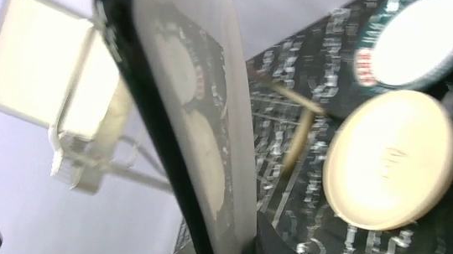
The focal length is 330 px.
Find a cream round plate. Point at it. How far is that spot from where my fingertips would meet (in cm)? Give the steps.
Where the fingertips would meet: at (239, 215), depth: about 14.9 cm
Cream round plate: at (392, 163), depth: about 46.0 cm
Ahead = object depth - fingertip depth = 46.0 - 14.9 = 31.1 cm
Right of the fingertips: about 21.1 cm
Down from the fingertips: about -3.3 cm
Distance = sqrt(ahead^2 + right^2 + down^2) = sqrt(31.1^2 + 21.1^2 + (-3.3)^2) = 37.7 cm
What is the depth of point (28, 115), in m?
0.62
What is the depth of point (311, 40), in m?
0.74
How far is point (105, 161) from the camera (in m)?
0.42
